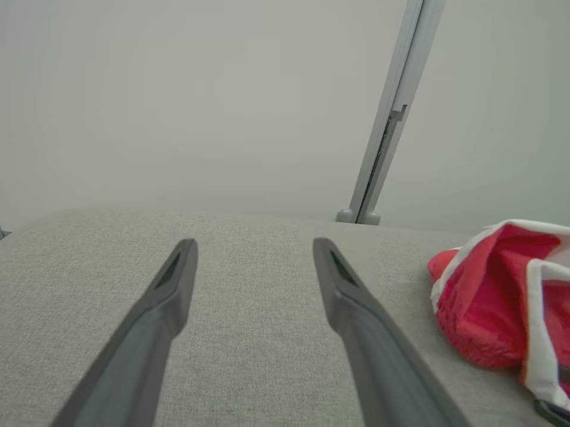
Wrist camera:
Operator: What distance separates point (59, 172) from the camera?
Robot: ~26.5in
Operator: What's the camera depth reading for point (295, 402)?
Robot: ~7.1in
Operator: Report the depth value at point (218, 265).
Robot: ~11.5in
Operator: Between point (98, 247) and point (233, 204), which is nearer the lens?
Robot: Point (98, 247)
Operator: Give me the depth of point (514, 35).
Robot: ~23.8in
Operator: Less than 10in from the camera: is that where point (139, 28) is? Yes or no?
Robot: No
